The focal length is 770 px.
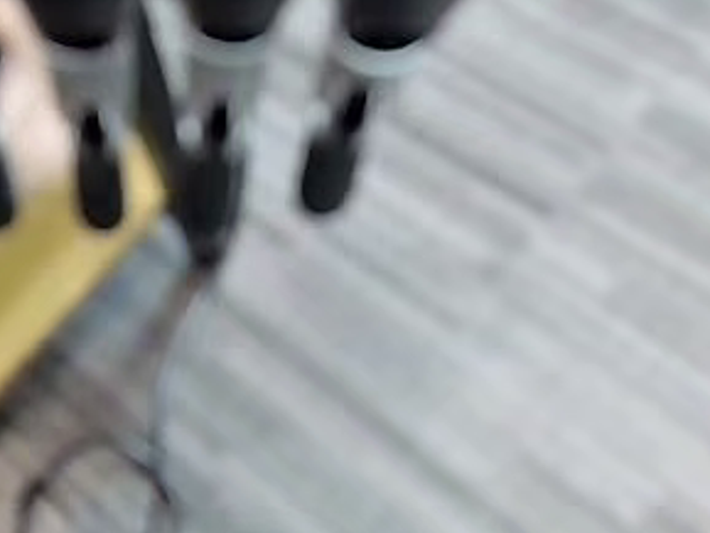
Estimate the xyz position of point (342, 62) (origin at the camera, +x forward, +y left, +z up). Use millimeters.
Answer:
(136, 3, 33)

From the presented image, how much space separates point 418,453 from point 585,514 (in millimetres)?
118

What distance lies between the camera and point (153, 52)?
14.70 inches

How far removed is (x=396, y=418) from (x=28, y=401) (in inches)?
11.67

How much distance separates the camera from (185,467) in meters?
0.59

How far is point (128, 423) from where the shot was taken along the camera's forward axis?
595 millimetres

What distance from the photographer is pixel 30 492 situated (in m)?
0.56

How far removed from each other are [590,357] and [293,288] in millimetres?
225

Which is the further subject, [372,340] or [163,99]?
[372,340]

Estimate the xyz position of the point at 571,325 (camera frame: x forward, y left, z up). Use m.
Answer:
(0.650, -0.157, -0.047)

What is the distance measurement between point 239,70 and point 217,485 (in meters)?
0.50

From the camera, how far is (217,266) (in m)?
0.65

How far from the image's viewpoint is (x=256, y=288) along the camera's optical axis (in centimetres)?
64.1

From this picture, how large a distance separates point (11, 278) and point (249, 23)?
45.8 cm

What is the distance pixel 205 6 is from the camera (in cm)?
11.8

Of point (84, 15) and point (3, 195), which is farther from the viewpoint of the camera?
point (3, 195)

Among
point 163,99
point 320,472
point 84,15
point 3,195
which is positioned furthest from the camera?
point 320,472

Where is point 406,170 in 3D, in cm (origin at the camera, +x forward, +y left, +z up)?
(68.6, -3.9, 7.8)

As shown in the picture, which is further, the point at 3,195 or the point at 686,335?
the point at 686,335

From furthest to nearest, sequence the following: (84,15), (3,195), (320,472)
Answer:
(320,472) > (3,195) > (84,15)

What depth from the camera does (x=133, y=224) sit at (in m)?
0.55

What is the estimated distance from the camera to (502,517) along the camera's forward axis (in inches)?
23.43
